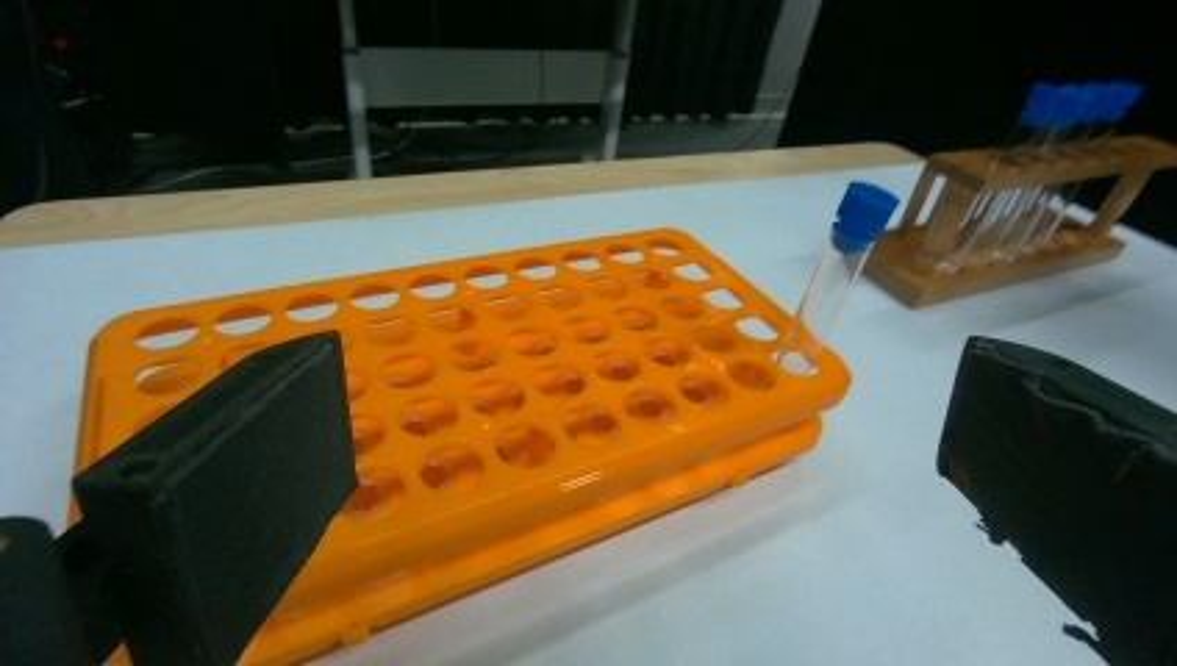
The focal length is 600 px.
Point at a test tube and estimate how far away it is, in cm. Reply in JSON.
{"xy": [867, 203], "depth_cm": 18.3}
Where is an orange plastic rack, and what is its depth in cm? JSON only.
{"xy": [573, 395], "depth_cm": 20.9}
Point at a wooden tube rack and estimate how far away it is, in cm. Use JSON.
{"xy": [970, 173], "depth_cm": 32.2}
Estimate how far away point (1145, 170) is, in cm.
39.5
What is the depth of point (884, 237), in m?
0.41
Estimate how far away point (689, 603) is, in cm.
19.7
